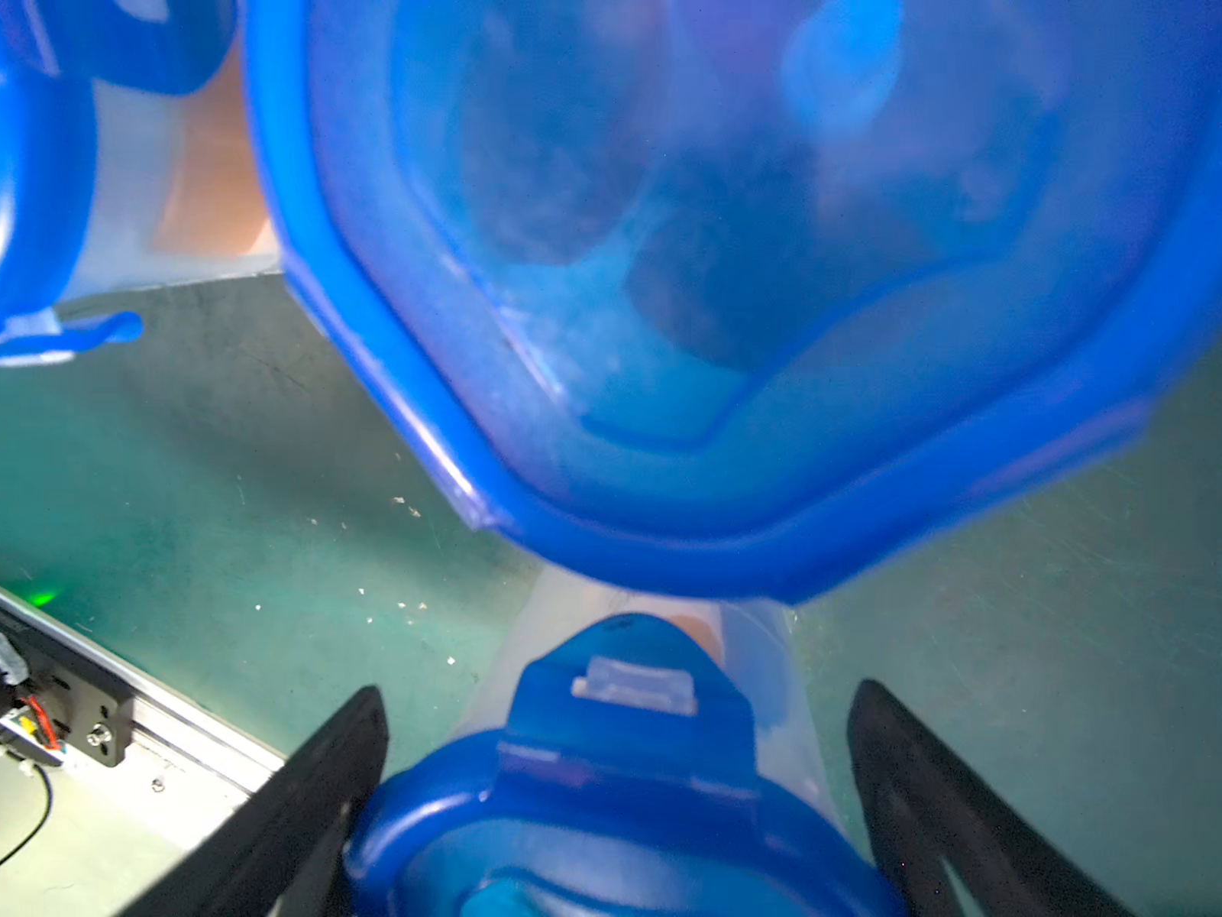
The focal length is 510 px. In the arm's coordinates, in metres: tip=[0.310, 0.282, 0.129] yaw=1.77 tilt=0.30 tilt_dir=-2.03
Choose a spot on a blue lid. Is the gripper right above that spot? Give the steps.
Blue lid: at (572, 819)
Going straight down, the gripper lands at: (609, 723)
Offset right in the image ≈ 0.001 m
Offset up in the image ≈ 0.009 m, ignoring height (the point only appears below the landing spot because of the viewpoint)
Image right, in the arm's axes = (cos(yaw), sin(yaw)) = (cos(1.77), sin(1.77)) = (-0.198, 0.980)
Image up, in the arm's axes = (-sin(yaw), cos(yaw)) = (-0.980, -0.198)
Move = offset right × image right + offset up × image up = 0.001 × (-0.198, 0.980) + 0.009 × (-0.980, -0.198) = (-0.009, -0.001) m
Goal = tip + move = (0.310, 0.282) + (-0.009, -0.001) = (0.301, 0.281) m
Distance to move = √((-0.009)² + (-0.001)²) = 0.009 m
Lined up (within 0.02 m)? 0.009 < 0.02, so yes
